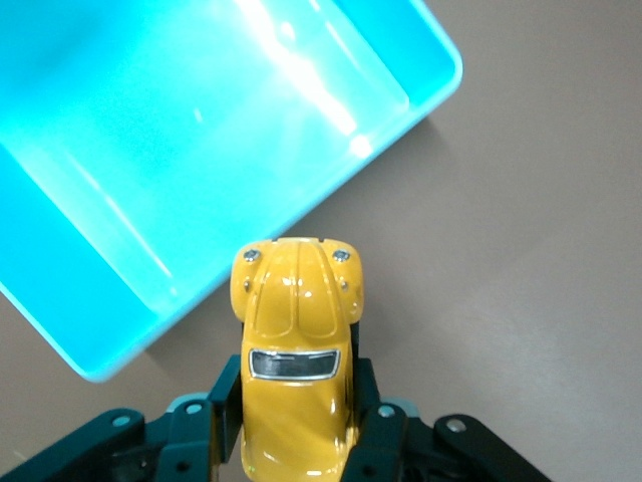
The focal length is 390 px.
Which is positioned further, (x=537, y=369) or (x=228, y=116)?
(x=537, y=369)

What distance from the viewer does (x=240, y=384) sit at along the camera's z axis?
145 mm

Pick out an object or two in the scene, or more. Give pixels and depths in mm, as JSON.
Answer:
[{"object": "car", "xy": [297, 351], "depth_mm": 133}, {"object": "bin wall", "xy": [120, 357], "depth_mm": 284}]

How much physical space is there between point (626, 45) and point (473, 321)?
258 mm

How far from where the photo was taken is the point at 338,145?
1.083ft

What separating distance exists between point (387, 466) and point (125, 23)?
14.73 inches

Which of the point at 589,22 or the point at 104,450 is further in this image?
the point at 589,22

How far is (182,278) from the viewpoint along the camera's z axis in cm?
35.5

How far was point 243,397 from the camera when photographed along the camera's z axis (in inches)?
5.36

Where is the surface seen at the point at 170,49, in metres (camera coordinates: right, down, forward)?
(-0.129, -0.164, 0.323)

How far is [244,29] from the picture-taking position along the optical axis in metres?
0.319

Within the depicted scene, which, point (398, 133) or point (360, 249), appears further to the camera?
point (360, 249)

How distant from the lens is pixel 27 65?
30.9 centimetres

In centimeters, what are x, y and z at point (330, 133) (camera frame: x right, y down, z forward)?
(0.5, -9.5, 32.9)

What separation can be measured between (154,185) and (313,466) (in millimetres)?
285

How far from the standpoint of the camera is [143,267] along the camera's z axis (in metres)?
0.354

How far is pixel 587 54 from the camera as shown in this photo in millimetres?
314
